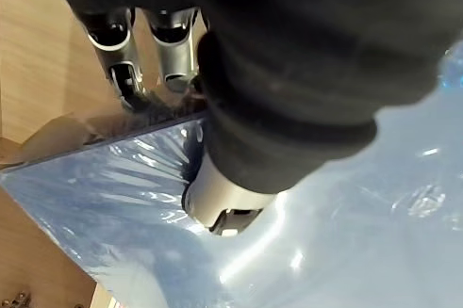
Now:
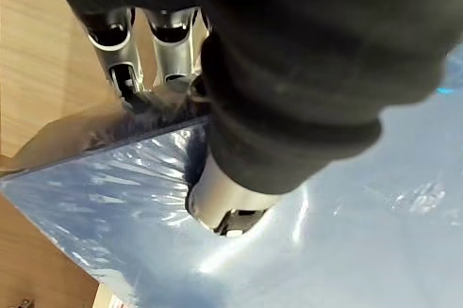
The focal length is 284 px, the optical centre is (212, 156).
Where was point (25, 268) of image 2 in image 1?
[22, 259]
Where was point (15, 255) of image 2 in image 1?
[12, 245]
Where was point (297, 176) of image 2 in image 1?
on the gripper
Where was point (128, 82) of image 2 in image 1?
on the gripper
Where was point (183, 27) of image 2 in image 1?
on the gripper
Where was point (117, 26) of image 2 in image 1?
on the gripper
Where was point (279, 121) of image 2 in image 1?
on the gripper
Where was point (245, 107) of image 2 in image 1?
on the gripper
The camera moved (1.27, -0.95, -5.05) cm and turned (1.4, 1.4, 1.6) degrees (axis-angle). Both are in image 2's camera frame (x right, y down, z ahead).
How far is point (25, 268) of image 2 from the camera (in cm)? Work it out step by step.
In image 1: (22, 259)
Lens distortion: small
Corrected for the turn = (22, 259) rotated by (-1.4, -1.4, -1.6) degrees = (13, 274)
Shift in x = 13 - 25 = -12 px
Pixels from centre = 13 - 212 = -199 px
Depth = (focal length × move right - pixels from centre × move ahead) / shift = (284 × 1.27 - (-199) × (-5.05)) / (-12) = (360.68 - 1004.95) / (-12) = -644.27 / (-12) = 53.7 cm
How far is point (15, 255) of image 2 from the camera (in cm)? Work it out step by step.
In image 1: (12, 245)
Lens distortion: small
Corrected for the turn = (12, 245) rotated by (-1.4, -1.4, -1.6) degrees = (2, 260)
Shift in x = 2 - 15 = -13 px
Pixels from centre = 2 - 212 = -210 px
Depth = (focal length × move right - pixels from centre × move ahead) / shift = (284 × 1.27 - (-210) × (-5.05)) / (-13) = (360.68 - 1060.5) / (-13) = -699.82 / (-13) = 53.8 cm
